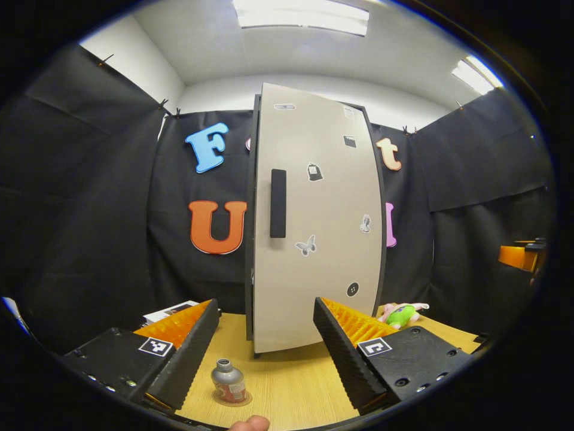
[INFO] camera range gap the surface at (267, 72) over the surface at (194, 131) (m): 0.55
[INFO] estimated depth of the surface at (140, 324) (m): 0.63
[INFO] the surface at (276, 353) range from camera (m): 0.50
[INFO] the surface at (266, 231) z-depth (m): 0.37
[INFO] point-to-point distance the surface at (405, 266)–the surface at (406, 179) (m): 0.63
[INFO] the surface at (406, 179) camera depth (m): 1.08
